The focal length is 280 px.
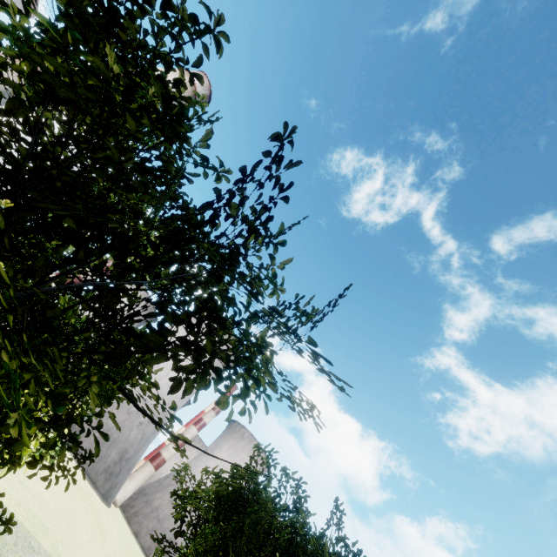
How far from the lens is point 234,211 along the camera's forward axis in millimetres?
5336

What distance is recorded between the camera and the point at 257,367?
347 cm

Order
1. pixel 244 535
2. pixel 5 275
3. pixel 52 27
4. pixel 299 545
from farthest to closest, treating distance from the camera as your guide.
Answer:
pixel 299 545 → pixel 244 535 → pixel 52 27 → pixel 5 275

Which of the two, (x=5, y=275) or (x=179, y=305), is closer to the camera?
(x=5, y=275)

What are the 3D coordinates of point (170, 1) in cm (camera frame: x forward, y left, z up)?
(237, 92, 236)

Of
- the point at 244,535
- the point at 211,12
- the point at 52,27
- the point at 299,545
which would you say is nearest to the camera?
the point at 211,12

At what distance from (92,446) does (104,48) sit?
7230 cm

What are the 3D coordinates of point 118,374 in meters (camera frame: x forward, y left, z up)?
(3.46, 1.99, -1.20)

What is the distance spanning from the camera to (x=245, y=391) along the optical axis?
7.73 feet

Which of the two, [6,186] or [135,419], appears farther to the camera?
[135,419]

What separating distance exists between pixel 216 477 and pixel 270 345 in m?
11.1

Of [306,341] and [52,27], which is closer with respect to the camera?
[306,341]

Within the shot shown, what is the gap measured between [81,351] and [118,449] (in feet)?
241

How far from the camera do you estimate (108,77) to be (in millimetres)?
2262

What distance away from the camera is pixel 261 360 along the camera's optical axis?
290 centimetres

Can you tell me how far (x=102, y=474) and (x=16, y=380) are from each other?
74.8m

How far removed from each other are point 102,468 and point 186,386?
2844 inches

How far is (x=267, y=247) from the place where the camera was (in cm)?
509

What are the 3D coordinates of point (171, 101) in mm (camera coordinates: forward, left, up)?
(2881, 1112, 1832)

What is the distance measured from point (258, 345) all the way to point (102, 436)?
3142mm

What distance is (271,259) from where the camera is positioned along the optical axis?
508 centimetres

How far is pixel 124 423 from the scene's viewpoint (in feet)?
201

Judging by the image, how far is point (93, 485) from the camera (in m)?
53.9
